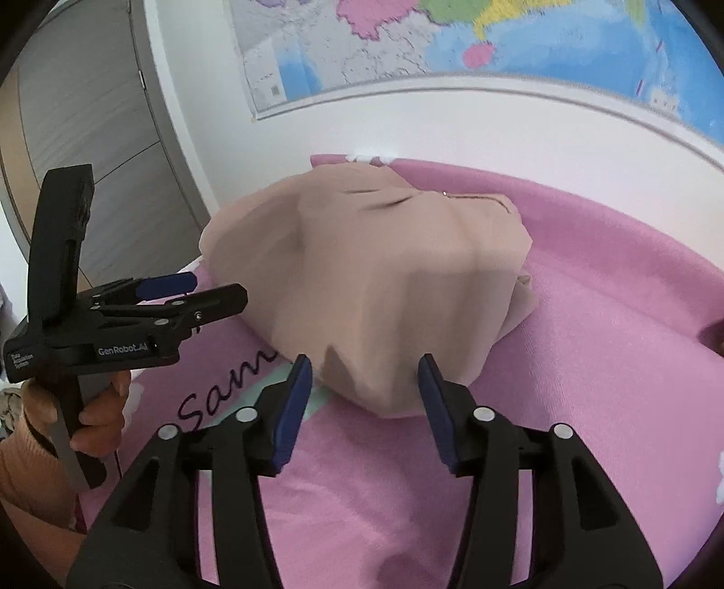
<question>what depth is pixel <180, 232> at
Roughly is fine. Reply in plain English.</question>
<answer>That's 43 inches.</answer>
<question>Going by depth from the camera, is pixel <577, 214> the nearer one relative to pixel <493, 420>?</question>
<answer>no</answer>
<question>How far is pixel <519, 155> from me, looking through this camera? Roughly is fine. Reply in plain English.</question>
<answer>9 inches.</answer>
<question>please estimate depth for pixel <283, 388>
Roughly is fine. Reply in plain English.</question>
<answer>It's roughly 4 inches from the lens.</answer>
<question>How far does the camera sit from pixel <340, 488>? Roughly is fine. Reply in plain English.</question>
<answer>That's 5 inches.</answer>
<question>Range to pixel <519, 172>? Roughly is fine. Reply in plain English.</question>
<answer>I'd say 10 inches.</answer>
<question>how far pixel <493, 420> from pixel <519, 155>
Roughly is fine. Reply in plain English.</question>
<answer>11 inches or so.</answer>
